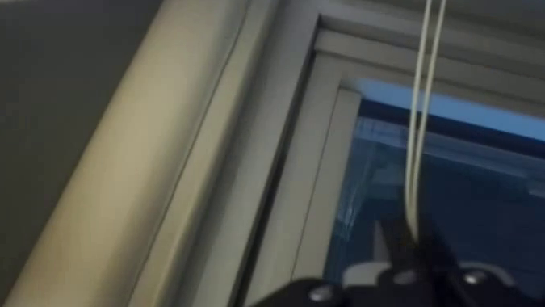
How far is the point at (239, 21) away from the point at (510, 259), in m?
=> approx 0.200 metres
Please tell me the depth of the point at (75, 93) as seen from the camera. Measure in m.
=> The depth is 0.283 metres.
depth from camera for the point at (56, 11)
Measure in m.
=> I'd say 0.311 metres.
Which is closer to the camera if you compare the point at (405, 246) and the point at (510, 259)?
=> The point at (405, 246) sits closer.
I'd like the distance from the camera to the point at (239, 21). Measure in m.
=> It's 0.312 metres away.
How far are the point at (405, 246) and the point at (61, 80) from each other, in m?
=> About 0.204 metres apart.
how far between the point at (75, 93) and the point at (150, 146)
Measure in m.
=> Roughly 0.053 metres.
